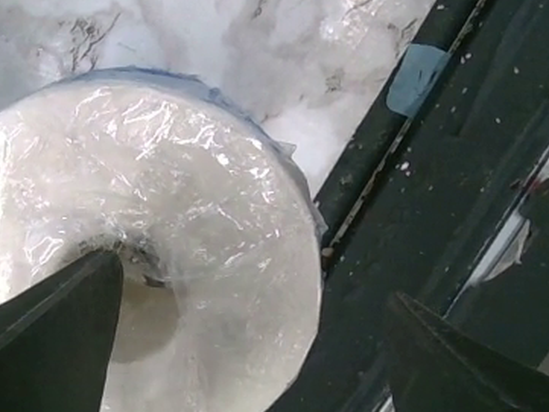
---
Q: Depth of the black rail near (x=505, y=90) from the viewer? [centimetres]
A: roughly 26.5 centimeters
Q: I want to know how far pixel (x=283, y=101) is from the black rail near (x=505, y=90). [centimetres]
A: roughly 9.9 centimeters
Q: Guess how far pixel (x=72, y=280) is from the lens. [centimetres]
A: roughly 12.2 centimeters
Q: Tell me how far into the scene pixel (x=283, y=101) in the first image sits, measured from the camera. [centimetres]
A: roughly 24.9 centimeters
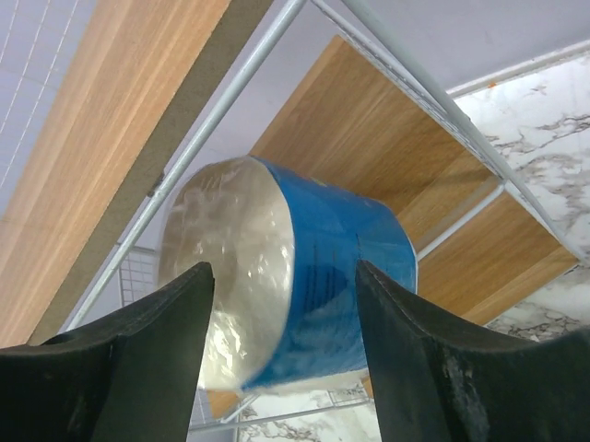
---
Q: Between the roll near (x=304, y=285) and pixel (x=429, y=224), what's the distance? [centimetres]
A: roughly 10.3 centimeters
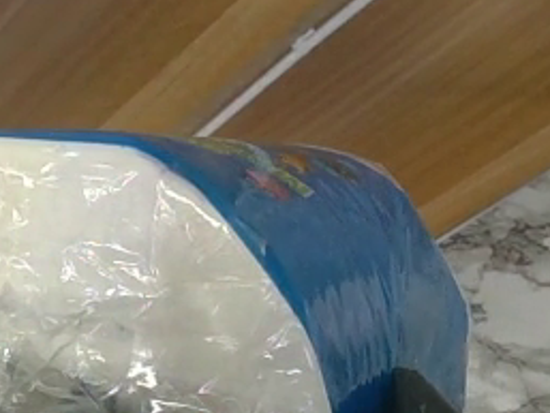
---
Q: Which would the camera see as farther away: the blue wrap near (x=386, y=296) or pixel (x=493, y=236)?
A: pixel (x=493, y=236)
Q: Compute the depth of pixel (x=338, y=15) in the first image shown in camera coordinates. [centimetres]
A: roughly 24.4 centimeters
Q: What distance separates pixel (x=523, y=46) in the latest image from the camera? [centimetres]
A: roughly 48.5 centimeters
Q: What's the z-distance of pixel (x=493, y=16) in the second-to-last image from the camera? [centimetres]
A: roughly 38.4 centimeters
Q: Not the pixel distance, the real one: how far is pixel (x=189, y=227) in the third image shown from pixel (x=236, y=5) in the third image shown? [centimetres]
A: roughly 19.0 centimeters
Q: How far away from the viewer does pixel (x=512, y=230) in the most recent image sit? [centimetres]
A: roughly 48.7 centimeters
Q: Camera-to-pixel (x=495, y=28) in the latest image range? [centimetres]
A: roughly 49.6 centimeters
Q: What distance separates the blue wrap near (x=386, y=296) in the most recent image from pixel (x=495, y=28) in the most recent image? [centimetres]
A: roughly 38.1 centimeters
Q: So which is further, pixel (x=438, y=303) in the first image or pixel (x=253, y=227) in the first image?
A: pixel (x=438, y=303) in the first image
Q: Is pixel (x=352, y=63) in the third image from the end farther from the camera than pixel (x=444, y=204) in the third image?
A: no
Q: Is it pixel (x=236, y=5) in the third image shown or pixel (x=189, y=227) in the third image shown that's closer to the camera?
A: pixel (x=189, y=227) in the third image shown
